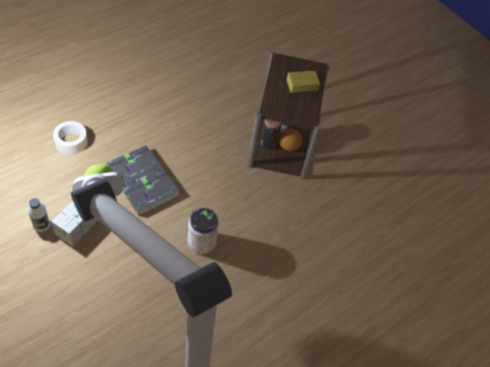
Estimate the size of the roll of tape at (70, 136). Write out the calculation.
True span ≈ 11.3 cm
Opposite edges: (70, 121), (70, 154)
Span in the image = 154 − 121 = 33 px
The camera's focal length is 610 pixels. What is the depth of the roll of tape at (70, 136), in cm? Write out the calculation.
Depth = focal length × true span ÷ span in the image = 610 × 11.3 ÷ 33 = 208.9 cm
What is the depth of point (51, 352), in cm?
165.8
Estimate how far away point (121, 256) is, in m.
1.841
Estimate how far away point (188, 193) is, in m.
1.994
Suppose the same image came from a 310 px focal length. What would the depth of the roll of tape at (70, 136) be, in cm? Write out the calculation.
Depth = focal length × true span ÷ span in the image = 310 × 11.3 ÷ 33 = 106.2 cm
